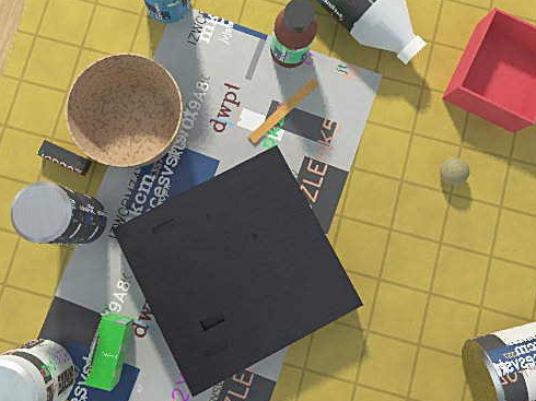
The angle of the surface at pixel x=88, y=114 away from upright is 13°.
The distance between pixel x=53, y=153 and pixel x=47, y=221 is 14.6 centimetres.
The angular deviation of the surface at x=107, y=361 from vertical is 90°.
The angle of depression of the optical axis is 84°.
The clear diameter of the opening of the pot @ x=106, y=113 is 11.4 centimetres.
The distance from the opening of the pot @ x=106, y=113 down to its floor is 6.2 centimetres.
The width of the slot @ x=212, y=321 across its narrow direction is 1.0 centimetres.
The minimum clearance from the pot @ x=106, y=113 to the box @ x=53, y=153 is 1.2 centimetres.
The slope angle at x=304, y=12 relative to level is 0°.
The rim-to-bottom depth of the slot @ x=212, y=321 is 1.8 centimetres.
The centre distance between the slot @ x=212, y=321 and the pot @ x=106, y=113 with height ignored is 22.9 centimetres.
